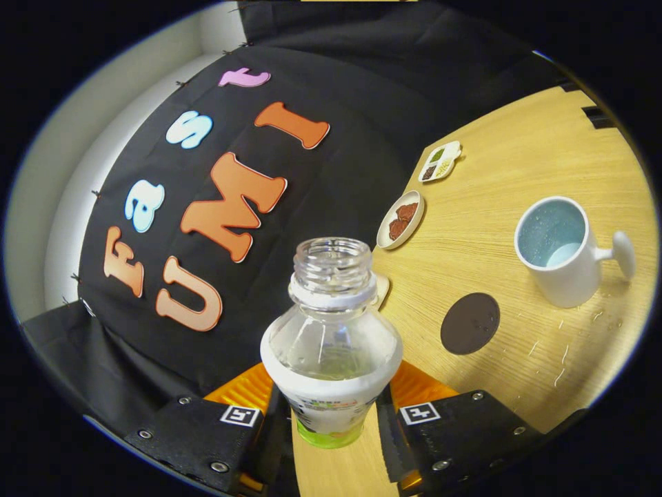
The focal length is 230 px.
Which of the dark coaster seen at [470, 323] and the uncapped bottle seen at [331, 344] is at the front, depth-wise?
uncapped bottle
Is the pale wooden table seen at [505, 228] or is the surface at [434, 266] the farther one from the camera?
surface at [434, 266]
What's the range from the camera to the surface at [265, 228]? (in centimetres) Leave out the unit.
70.0
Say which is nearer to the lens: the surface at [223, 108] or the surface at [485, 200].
surface at [485, 200]
